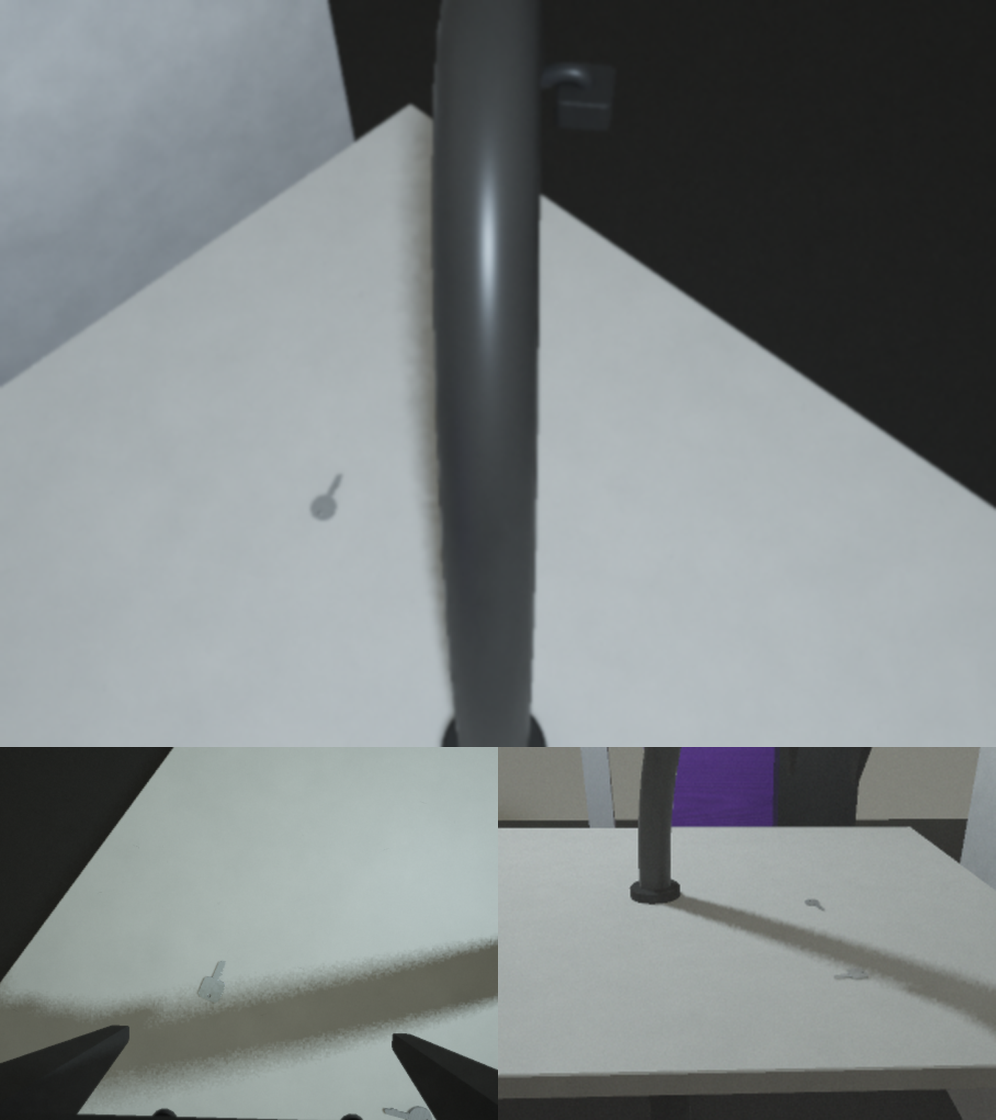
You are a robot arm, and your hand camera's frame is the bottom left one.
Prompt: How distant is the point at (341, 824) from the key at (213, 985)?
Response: 22.4 centimetres

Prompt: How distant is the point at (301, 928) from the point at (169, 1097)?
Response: 23.4 centimetres

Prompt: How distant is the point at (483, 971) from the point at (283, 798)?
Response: 28.7 centimetres

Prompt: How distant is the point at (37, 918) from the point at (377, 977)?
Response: 118.2 centimetres

